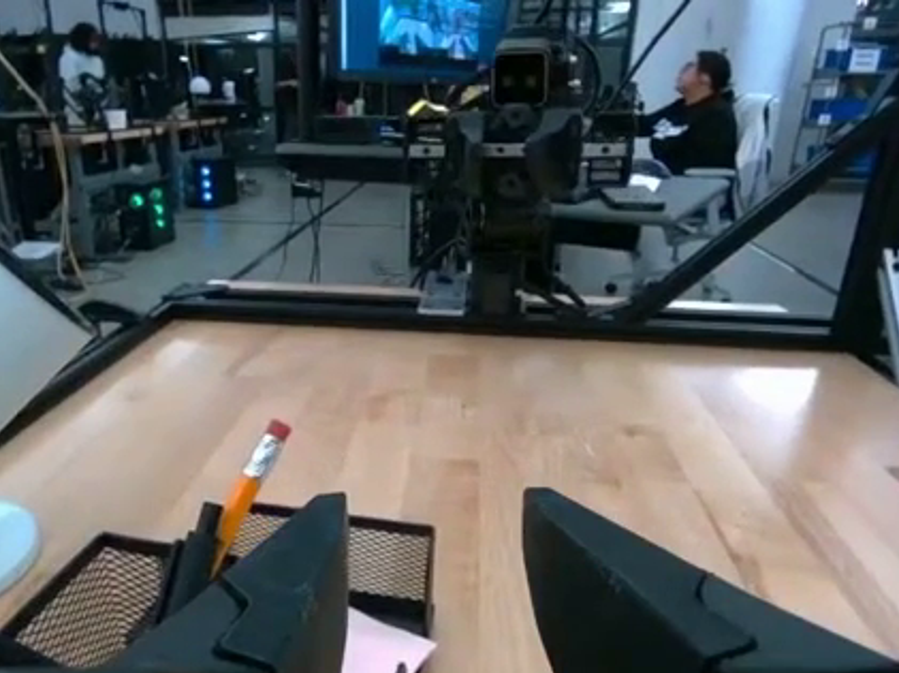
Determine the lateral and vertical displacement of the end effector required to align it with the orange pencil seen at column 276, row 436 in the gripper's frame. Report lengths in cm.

left 3.8 / down 3.2

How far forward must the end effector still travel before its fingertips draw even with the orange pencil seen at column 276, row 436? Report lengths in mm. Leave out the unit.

102

